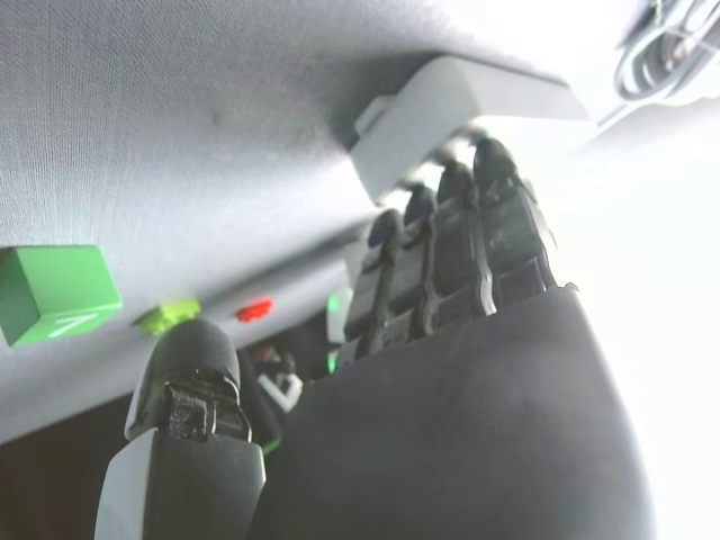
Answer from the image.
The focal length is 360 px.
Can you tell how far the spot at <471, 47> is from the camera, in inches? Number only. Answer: 5.9
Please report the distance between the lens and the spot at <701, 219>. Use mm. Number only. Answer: 577
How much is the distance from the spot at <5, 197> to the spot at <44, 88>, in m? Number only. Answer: 0.044
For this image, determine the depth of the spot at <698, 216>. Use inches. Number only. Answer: 22.8
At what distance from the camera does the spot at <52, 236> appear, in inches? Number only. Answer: 5.1
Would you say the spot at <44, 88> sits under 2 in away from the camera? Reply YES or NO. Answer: NO.
